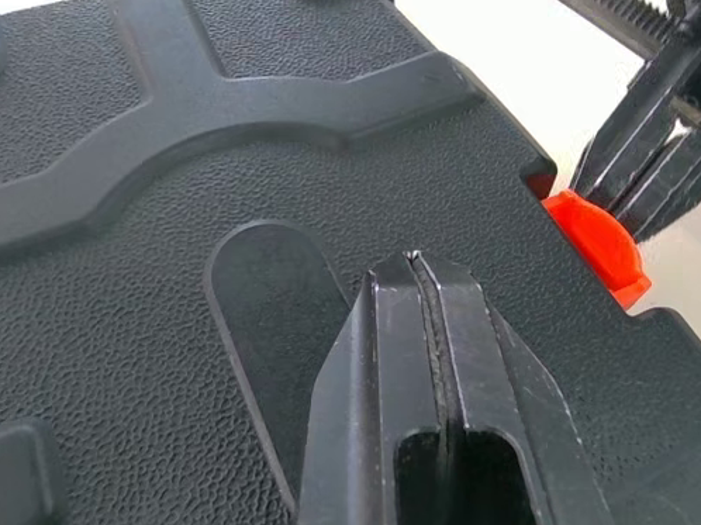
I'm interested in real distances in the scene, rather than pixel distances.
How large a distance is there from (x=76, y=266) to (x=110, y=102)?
1.73 inches

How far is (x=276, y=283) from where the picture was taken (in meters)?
0.104

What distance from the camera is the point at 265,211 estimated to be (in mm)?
111

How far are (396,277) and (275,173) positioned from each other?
0.151 ft

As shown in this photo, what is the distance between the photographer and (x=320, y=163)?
0.389 feet

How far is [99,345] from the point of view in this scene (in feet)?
0.321

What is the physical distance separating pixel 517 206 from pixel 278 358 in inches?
2.37

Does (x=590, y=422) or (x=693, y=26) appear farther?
(x=693, y=26)

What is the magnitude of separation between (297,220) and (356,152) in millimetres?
22

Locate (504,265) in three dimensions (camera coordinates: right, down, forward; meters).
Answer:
(0.031, 0.001, 0.112)

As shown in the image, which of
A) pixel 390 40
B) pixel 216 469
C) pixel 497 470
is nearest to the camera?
pixel 497 470

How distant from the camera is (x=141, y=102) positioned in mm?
126

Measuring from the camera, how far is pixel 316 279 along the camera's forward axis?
0.106 m

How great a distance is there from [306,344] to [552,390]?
0.150 ft

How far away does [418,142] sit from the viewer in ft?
0.404

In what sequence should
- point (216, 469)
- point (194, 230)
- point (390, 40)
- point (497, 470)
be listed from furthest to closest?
1. point (390, 40)
2. point (194, 230)
3. point (216, 469)
4. point (497, 470)

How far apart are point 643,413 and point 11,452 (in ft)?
0.350

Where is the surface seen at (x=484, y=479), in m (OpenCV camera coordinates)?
(0.015, 0.024, 0.060)

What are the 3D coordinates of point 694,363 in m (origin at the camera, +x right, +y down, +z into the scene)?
(0.067, 0.020, 0.106)

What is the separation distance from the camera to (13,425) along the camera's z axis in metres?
0.090

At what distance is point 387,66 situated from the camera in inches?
5.29

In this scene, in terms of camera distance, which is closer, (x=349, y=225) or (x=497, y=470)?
(x=497, y=470)
